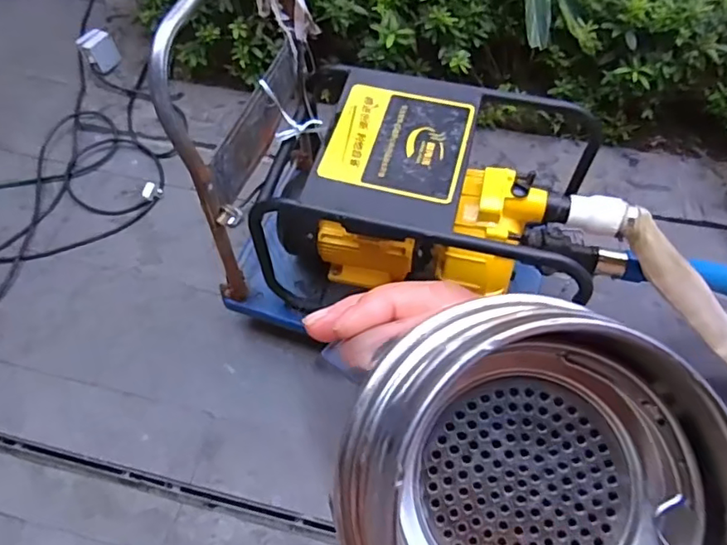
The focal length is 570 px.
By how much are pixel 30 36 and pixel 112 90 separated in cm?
46.8

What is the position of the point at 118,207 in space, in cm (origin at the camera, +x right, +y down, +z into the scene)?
(-67.9, -18.0, 156.9)

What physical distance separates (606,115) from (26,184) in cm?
165.3

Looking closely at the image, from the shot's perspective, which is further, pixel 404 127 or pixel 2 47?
pixel 2 47

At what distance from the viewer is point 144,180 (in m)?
1.61

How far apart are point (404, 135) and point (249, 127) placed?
285mm

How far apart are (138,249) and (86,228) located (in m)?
0.16

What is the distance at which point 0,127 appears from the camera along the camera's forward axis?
5.547ft

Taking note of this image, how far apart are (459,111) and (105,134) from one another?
1.15 m

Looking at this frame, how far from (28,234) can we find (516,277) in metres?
1.27

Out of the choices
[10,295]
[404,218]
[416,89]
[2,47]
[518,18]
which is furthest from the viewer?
[2,47]

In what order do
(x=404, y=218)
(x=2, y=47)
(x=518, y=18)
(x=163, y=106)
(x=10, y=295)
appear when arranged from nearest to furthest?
(x=163, y=106) → (x=404, y=218) → (x=10, y=295) → (x=518, y=18) → (x=2, y=47)

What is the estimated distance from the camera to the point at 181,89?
5.864 ft

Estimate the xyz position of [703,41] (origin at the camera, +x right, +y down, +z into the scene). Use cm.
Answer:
(87.4, -59.4, 146.0)

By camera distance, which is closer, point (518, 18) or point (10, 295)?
point (10, 295)

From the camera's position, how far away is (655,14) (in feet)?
4.74

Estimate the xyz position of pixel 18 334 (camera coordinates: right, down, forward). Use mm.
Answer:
(-861, 154, 1415)

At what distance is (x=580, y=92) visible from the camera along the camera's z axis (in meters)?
1.62

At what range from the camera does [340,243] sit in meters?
1.18

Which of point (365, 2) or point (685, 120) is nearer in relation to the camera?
point (365, 2)

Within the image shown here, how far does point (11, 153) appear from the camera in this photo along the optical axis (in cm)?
163.2

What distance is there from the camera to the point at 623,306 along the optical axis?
4.659 ft

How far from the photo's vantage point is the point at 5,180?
159.3cm
